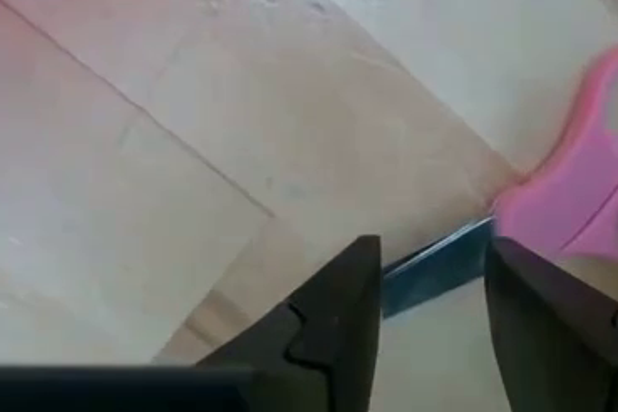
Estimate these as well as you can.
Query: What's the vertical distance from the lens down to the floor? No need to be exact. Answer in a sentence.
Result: The camera is at 12 centimeters.
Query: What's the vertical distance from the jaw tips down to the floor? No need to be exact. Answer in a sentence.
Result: I'd estimate 2 centimeters.
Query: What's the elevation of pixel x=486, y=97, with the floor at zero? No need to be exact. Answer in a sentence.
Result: It's 0 centimeters up.
